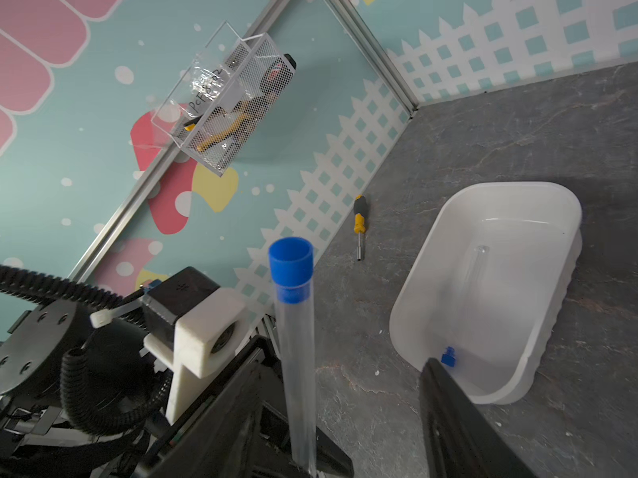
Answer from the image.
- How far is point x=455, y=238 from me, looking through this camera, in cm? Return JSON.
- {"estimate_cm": 39.3}
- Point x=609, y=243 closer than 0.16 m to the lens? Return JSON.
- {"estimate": false}
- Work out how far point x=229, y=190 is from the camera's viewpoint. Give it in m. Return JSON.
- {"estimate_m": 0.680}
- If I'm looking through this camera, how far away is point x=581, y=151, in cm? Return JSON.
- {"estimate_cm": 33.9}
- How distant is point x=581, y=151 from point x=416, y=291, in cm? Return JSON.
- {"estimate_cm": 28.8}
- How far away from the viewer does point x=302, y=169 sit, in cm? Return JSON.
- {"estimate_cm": 73.5}
